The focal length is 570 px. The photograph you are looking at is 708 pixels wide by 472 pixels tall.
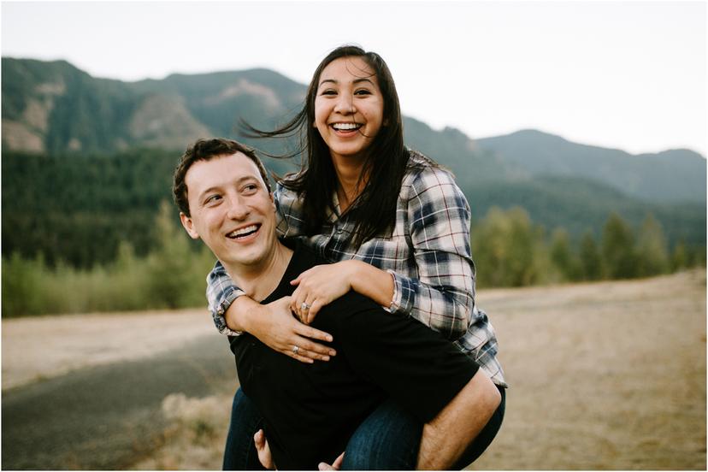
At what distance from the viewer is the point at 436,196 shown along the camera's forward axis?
221cm

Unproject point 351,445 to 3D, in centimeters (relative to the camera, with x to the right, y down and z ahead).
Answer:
(-1, 74, 199)

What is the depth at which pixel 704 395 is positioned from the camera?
10.3m

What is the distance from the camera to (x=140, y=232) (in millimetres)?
65188

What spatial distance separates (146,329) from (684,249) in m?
59.4

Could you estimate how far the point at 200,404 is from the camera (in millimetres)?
10258

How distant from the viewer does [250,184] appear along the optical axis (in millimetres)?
2408

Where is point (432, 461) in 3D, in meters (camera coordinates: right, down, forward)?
(0.28, 0.80, 2.01)

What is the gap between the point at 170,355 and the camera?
1650 cm

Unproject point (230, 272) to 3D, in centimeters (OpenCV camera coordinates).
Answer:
(-55, 16, 253)

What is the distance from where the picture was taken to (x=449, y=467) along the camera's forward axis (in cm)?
204

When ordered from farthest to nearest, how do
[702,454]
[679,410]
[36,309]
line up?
[36,309] > [679,410] > [702,454]

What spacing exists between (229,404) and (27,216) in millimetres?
60187

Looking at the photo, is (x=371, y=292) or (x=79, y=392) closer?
(x=371, y=292)

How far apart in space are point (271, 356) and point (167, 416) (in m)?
9.23

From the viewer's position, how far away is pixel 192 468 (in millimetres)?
8148

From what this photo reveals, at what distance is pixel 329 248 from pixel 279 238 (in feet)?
0.85

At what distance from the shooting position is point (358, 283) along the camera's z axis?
6.52ft

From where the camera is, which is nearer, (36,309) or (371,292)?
(371,292)

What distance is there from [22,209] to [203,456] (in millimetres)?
71606

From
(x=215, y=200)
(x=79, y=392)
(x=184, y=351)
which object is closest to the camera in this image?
(x=215, y=200)

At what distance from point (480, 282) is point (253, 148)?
49850 millimetres
